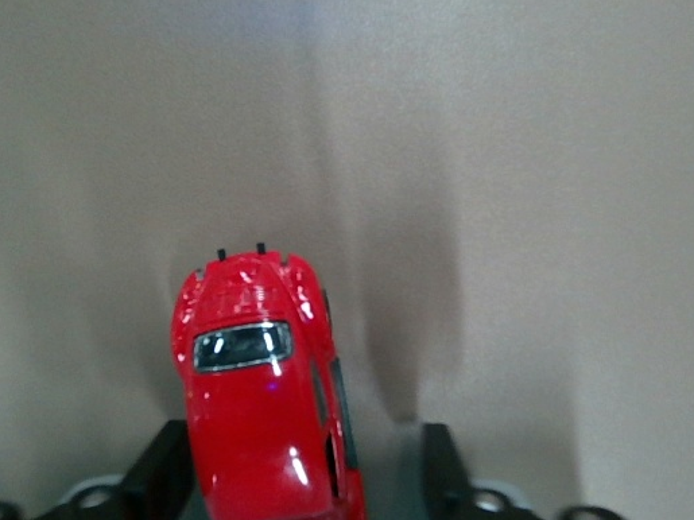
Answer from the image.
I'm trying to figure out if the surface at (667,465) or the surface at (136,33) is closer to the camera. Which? surface at (136,33)
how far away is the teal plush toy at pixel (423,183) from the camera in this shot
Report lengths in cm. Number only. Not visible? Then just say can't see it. can't see it
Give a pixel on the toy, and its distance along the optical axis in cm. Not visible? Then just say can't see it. (266,402), 11.8 cm
